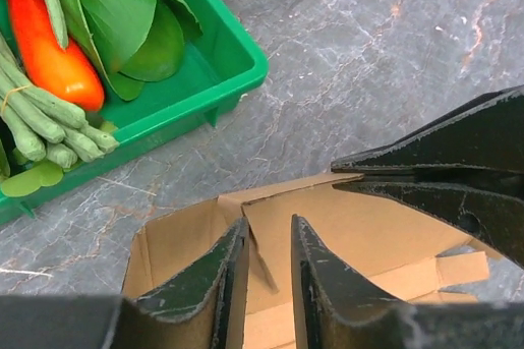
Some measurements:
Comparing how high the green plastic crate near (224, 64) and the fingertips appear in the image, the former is higher.
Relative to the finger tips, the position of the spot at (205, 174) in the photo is higher.
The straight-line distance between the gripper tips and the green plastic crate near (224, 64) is 231 millimeters.
